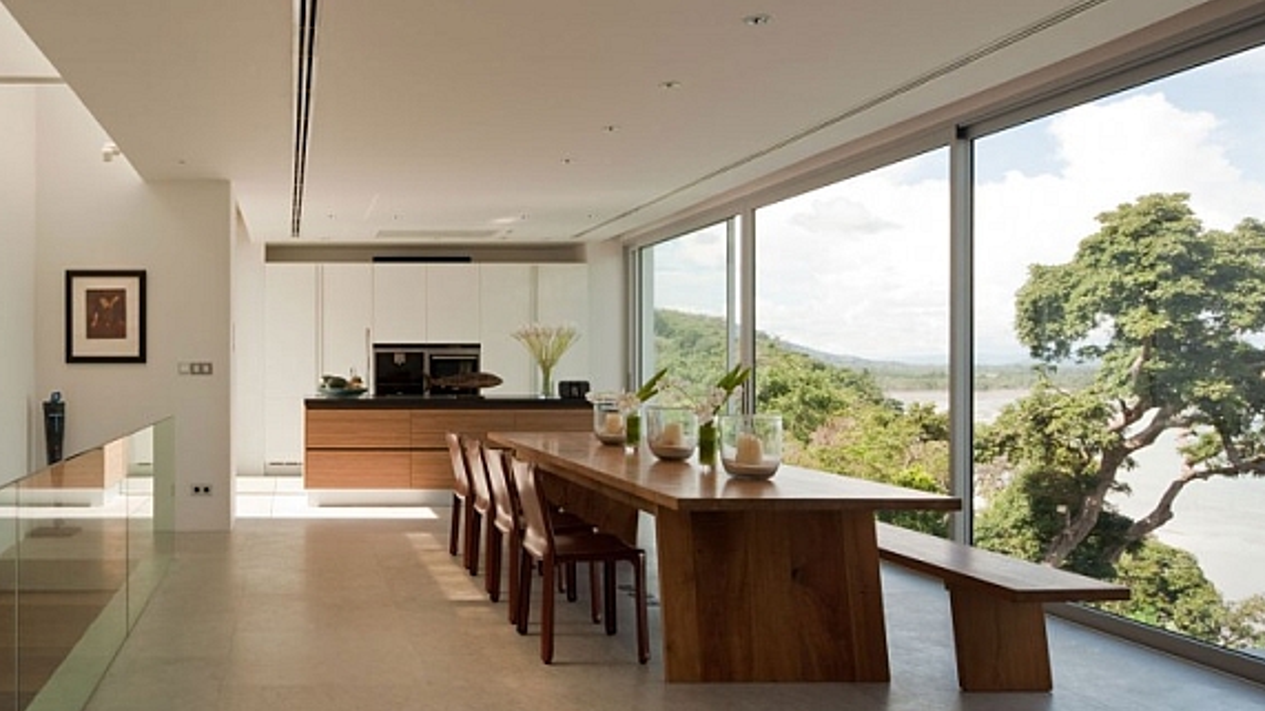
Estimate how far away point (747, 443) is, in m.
4.664
